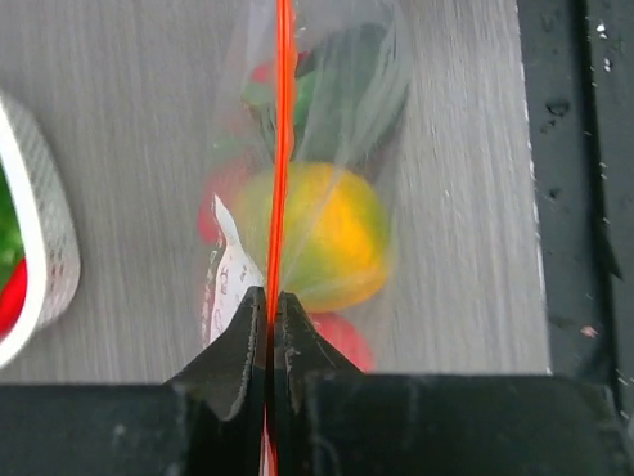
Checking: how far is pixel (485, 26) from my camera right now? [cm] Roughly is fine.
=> The camera is 36 centimeters from pixel (485, 26).
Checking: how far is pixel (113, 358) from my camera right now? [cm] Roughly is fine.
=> The camera is 40 centimeters from pixel (113, 358).
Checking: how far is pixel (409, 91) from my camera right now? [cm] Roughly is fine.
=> The camera is 36 centimeters from pixel (409, 91).
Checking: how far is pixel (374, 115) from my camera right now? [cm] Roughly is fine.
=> The camera is 36 centimeters from pixel (374, 115).
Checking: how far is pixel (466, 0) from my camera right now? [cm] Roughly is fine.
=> The camera is 36 centimeters from pixel (466, 0).
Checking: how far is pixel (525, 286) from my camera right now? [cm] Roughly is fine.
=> The camera is 35 centimeters from pixel (525, 286).
